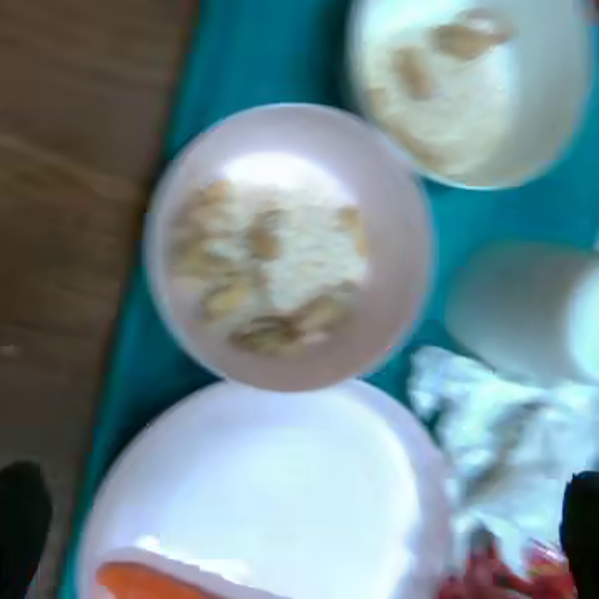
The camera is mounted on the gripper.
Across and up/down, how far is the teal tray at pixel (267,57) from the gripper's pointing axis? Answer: 1.9 centimetres to the left, 6.3 centimetres up
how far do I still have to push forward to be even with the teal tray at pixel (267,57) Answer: 21.0 centimetres
